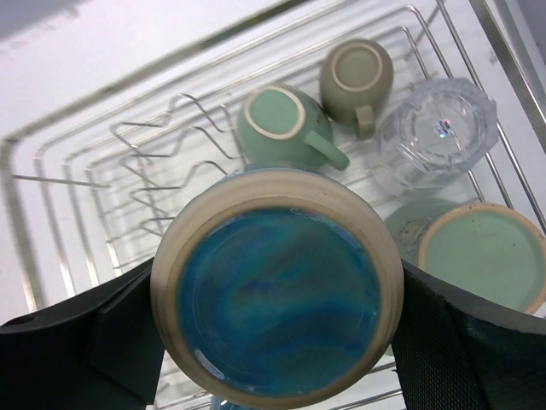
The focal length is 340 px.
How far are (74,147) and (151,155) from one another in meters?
0.10

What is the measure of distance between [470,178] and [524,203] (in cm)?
5.3

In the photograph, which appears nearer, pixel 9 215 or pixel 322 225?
pixel 322 225

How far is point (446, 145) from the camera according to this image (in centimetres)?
22.1

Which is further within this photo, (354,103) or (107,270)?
(107,270)

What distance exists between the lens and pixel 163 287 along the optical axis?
4.02 inches

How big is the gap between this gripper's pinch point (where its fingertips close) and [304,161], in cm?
15.3

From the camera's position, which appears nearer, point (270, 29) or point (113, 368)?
point (113, 368)

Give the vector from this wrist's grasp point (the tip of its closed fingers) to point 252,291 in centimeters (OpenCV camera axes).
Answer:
(-0.7, 0.7, -4.5)

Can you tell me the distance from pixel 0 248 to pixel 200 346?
1.443 feet

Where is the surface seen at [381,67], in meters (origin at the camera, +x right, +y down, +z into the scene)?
(0.081, -0.113, 0.264)

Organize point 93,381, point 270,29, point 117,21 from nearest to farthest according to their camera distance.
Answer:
point 93,381, point 270,29, point 117,21

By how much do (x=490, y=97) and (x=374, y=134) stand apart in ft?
0.44

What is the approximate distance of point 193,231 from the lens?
3.86 inches

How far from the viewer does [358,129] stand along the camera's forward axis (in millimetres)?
281

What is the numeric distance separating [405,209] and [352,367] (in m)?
0.21

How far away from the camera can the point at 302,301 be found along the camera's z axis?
0.10 meters

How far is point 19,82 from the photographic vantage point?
16.65 inches

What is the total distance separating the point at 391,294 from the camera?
0.337ft

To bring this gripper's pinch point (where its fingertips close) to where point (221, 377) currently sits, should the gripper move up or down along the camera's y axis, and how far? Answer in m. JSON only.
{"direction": "down", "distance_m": 0.035}

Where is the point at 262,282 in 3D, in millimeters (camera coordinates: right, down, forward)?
(-5, 22, 103)

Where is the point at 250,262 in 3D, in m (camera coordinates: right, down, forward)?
(-0.009, 0.016, 0.102)

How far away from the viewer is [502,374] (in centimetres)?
6.2

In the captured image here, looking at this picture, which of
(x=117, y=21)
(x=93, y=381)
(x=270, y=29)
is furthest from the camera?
(x=117, y=21)

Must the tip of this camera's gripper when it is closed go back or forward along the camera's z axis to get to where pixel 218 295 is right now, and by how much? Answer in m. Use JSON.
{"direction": "back", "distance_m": 0.046}

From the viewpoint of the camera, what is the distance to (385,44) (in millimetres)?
343

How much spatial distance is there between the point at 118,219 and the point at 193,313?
32.3 cm
